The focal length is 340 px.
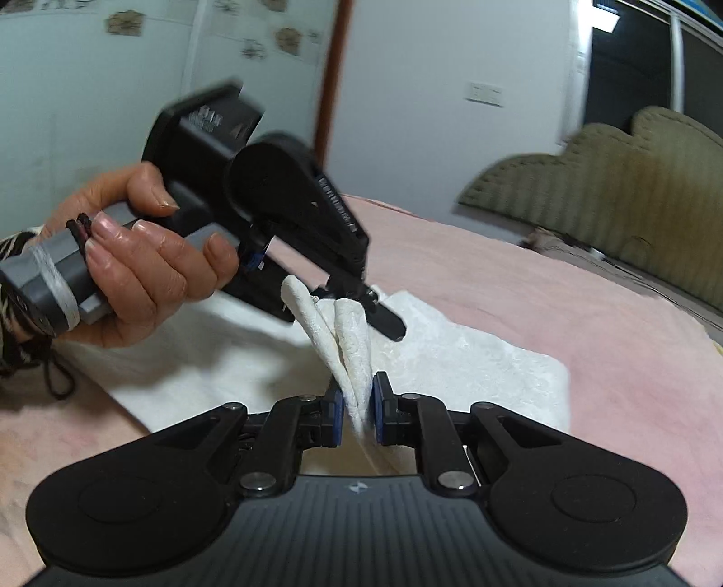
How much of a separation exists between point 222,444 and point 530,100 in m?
1.720

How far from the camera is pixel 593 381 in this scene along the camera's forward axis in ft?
1.101

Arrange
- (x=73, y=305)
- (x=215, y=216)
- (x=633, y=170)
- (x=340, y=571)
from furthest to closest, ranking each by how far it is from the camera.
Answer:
(x=633, y=170), (x=215, y=216), (x=73, y=305), (x=340, y=571)

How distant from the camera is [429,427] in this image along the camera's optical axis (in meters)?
0.079

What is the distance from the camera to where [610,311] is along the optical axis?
0.544 meters

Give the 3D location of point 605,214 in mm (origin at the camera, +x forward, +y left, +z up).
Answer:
(1195, -1091, 413)

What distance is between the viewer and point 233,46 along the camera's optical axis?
0.952 meters

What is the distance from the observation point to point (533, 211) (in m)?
1.349

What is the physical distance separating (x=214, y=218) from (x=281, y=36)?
153.1cm

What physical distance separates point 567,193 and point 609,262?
35.5cm

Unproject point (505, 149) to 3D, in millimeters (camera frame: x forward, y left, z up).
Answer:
(1348, -664, 728)

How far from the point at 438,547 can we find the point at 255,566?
28mm

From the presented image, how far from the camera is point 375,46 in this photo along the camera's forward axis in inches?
55.60

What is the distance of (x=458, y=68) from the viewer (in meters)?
1.298

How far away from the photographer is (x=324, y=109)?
1.623 metres

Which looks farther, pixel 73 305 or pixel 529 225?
pixel 529 225

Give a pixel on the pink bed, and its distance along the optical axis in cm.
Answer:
[565,307], 52.1 cm

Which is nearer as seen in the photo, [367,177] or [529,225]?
[529,225]
